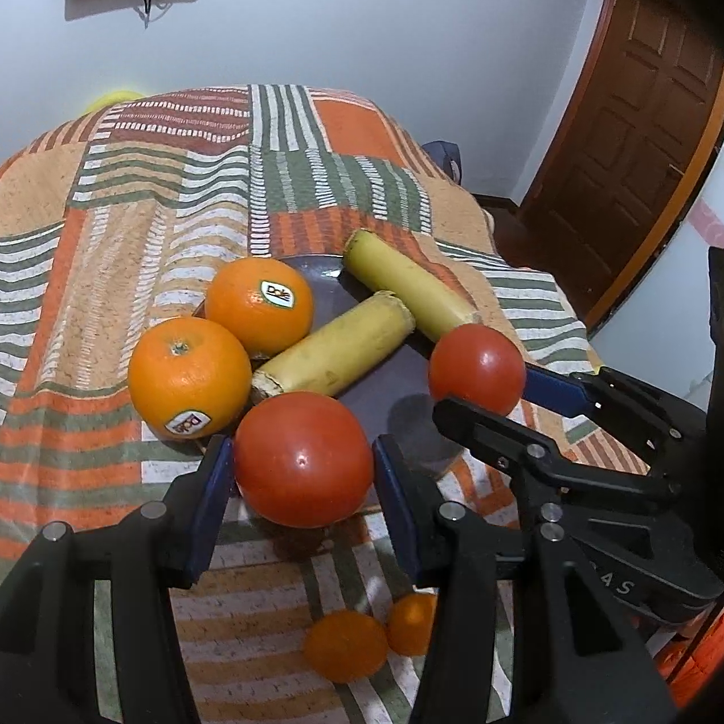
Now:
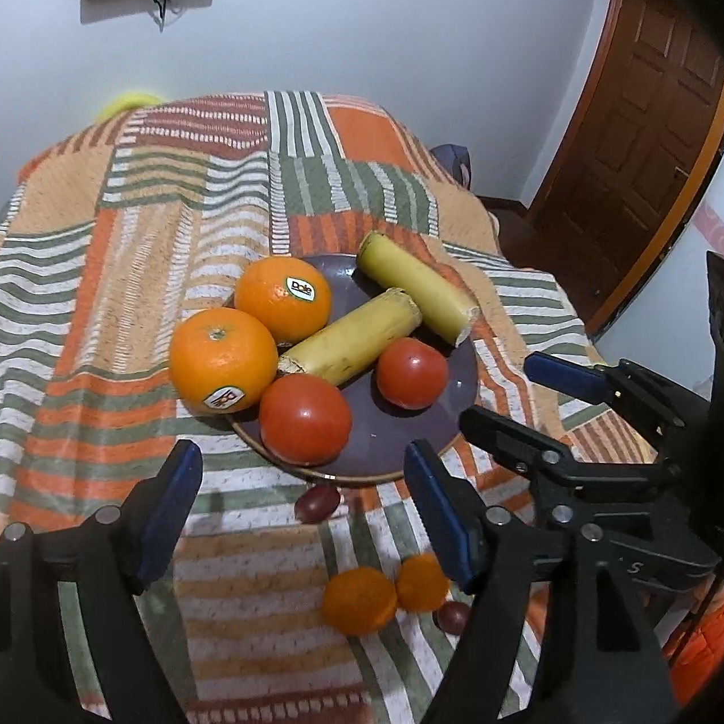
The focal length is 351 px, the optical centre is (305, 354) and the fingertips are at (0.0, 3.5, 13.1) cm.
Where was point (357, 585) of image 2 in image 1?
[344, 629]
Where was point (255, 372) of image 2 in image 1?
[223, 392]
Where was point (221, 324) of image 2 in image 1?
[184, 337]
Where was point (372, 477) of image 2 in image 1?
[361, 507]
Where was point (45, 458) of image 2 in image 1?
[6, 483]
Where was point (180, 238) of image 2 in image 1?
[152, 239]
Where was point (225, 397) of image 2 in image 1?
[189, 422]
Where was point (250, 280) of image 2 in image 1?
[222, 285]
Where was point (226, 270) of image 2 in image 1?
[198, 273]
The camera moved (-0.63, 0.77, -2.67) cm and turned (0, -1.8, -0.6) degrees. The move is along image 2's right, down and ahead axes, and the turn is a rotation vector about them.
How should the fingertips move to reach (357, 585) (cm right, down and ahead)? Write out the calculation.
Same point in image 1: (344, 629)
Lens distortion: too large to triangulate
Depth ~ 14.0 cm
Right of the camera ~ 2.5 cm
Down from the camera ~ 11.0 cm
From the fingertips = (right, down, depth) - fingertips = (2.5, 11.0, 14.0) - (0.0, 3.5, 13.1) = (2.5, 7.5, 0.9) cm
Would the fingertips close on that exact spot? no
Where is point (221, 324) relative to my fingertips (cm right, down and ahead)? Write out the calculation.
Same point in image 1: (184, 337)
Lens distortion: too large to triangulate
Depth ~ 18.7 cm
Right of the camera = (x - centre x) * depth / focal length = (221 - 305) * 18.7 / 351 = -4.5 cm
Down from the camera = (y - centre y) * depth / focal length = (324 - 354) * 18.7 / 351 = -1.6 cm
From the fingertips = (right, down, depth) - fingertips = (-4.5, -1.6, 18.7) - (0.0, 3.5, 13.1) = (-4.5, -5.1, 5.6) cm
Would the fingertips close on that exact spot? no
